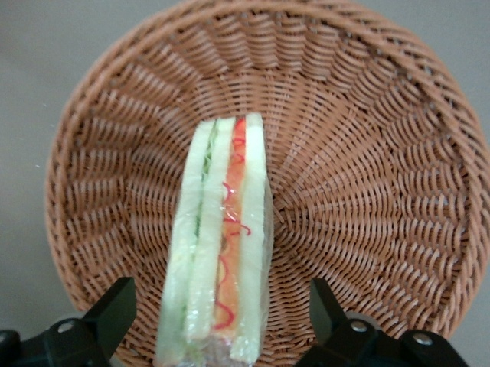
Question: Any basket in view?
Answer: yes

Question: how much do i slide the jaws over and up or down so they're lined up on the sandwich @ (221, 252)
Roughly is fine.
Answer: Translate 0.00 meters left and 0.02 meters up.

